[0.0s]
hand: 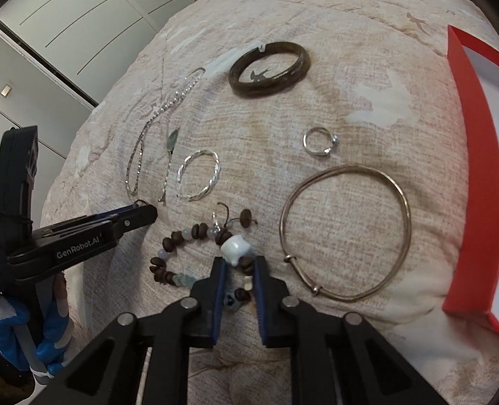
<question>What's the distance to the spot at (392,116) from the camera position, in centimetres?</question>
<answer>~9.1 centimeters</answer>
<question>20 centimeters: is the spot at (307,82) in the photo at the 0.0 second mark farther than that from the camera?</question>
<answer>Nope</answer>
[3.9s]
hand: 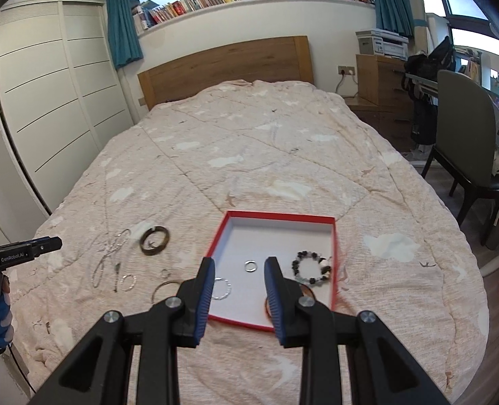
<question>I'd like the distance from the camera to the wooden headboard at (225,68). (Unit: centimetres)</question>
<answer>~149.8 centimeters</answer>
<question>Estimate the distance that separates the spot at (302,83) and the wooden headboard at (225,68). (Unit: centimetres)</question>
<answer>~68.3 centimeters</answer>
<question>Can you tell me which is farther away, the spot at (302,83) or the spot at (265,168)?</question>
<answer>The spot at (302,83)</answer>
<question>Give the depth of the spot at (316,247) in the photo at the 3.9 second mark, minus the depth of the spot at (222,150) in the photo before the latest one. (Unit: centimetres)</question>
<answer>20.9 centimeters</answer>
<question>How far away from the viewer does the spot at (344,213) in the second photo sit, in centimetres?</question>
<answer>~39.3 centimeters</answer>
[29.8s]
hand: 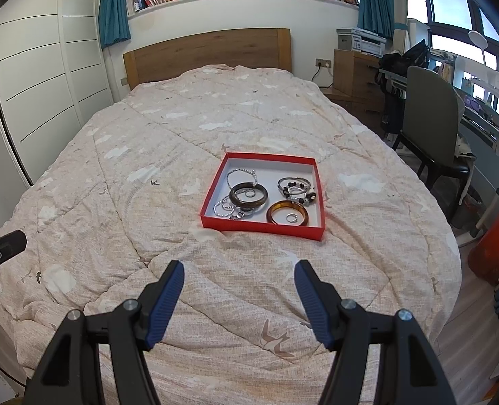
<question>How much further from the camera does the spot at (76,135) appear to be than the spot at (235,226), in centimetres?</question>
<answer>~57.7 centimeters</answer>
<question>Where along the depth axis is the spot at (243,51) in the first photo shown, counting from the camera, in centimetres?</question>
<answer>~18.9 centimeters</answer>
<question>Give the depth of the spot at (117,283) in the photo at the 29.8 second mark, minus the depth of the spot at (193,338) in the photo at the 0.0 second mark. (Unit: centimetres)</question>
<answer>21.4 centimeters</answer>
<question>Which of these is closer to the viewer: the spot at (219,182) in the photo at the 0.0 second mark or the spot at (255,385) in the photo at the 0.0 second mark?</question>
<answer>The spot at (255,385) in the photo at the 0.0 second mark</answer>
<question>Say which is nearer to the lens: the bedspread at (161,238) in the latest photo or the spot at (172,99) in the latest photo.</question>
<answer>The bedspread at (161,238) in the latest photo</answer>
